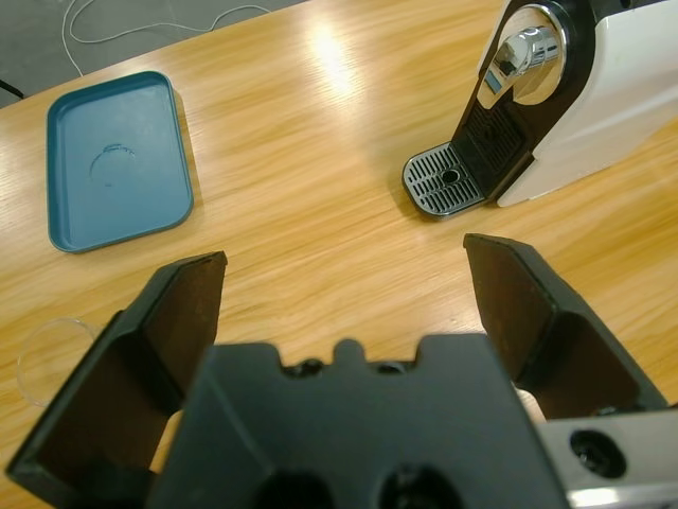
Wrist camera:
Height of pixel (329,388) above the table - 29.2 centimetres
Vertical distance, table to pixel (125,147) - 0.0 centimetres
